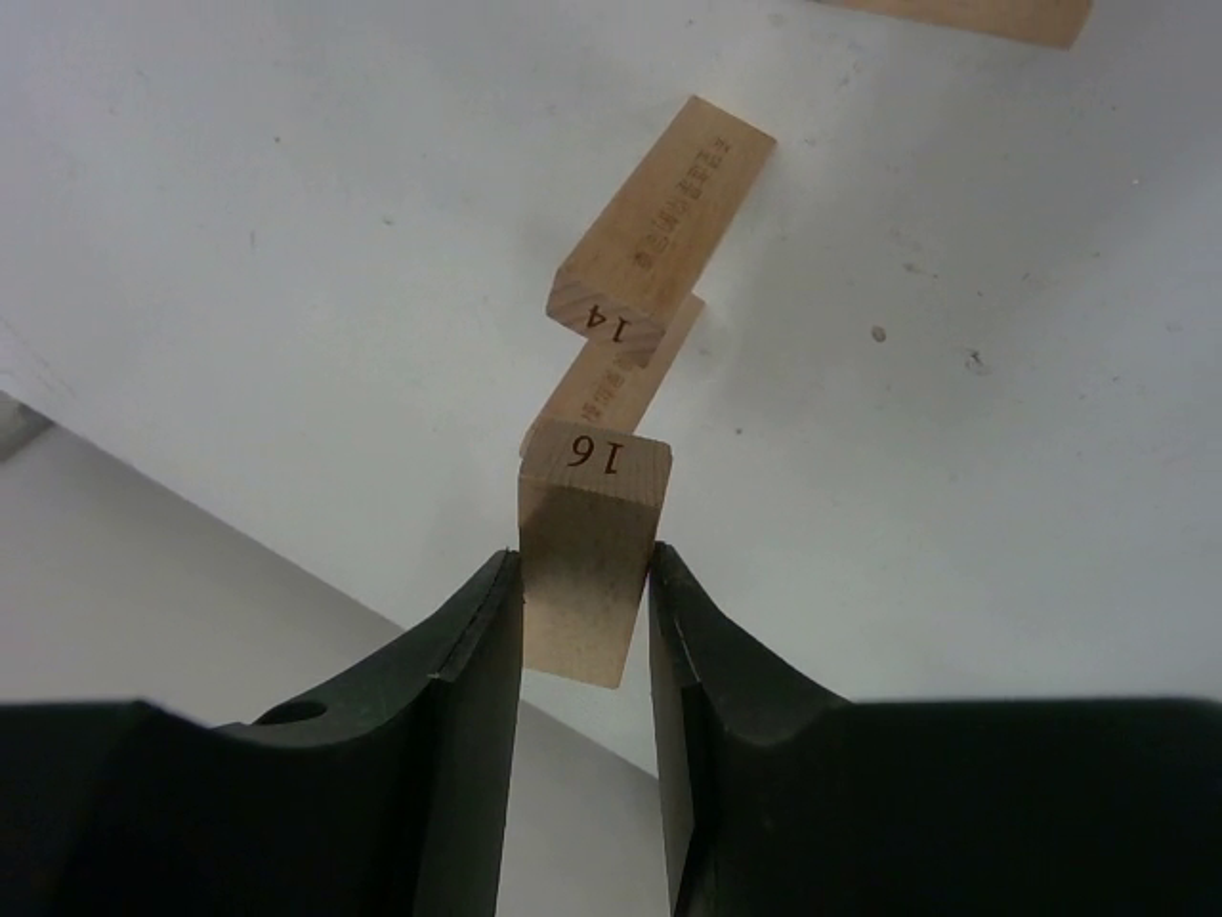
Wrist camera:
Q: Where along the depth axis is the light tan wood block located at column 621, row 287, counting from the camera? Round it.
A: 0.15 m.
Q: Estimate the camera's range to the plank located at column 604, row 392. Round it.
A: 0.21 m.
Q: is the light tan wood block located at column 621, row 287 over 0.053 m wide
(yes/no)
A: No.
